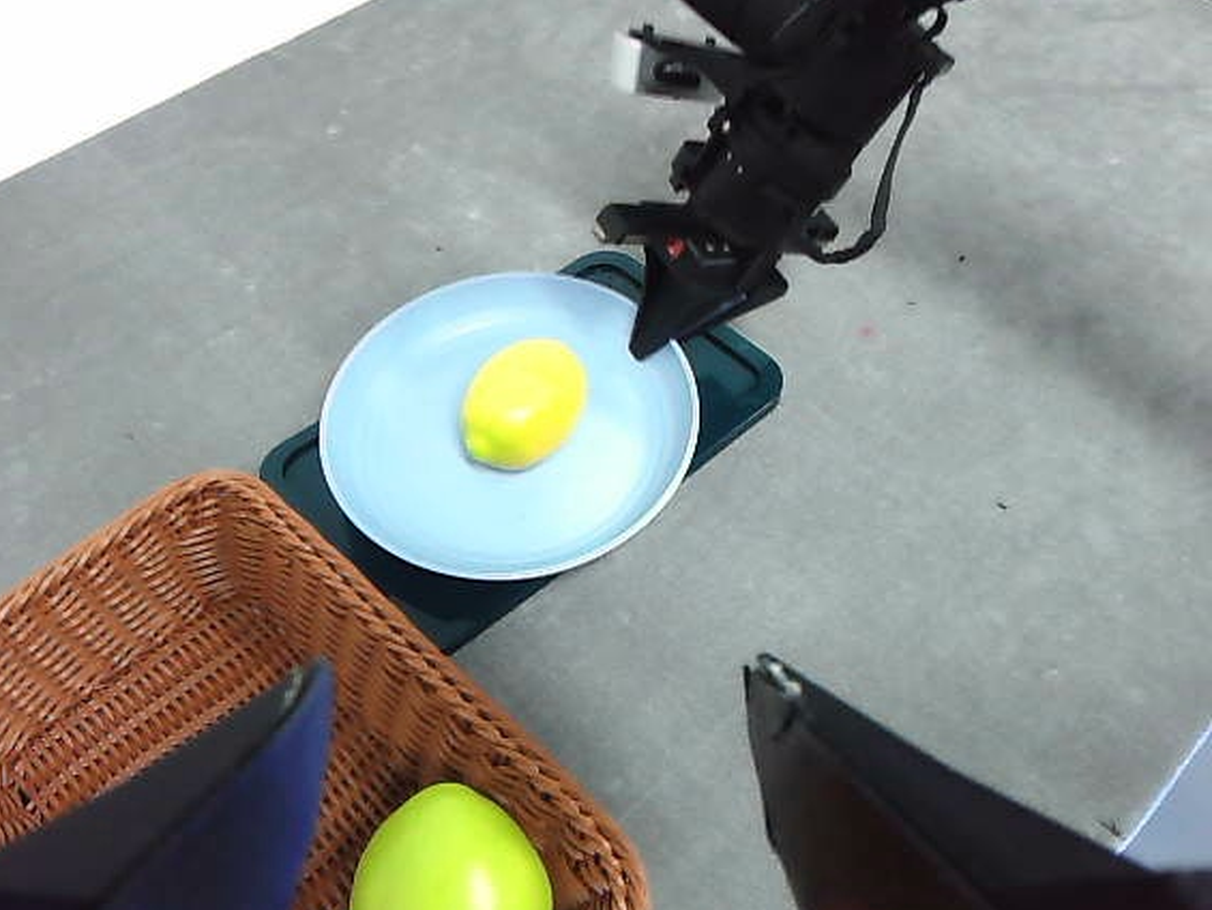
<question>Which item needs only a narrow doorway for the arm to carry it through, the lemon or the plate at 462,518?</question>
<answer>the lemon</answer>
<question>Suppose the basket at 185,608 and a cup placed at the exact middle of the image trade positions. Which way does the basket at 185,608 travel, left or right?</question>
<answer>right</answer>
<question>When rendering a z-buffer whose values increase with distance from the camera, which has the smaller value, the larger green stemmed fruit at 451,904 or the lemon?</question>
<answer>the larger green stemmed fruit</answer>
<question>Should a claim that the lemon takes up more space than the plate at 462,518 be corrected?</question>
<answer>yes</answer>
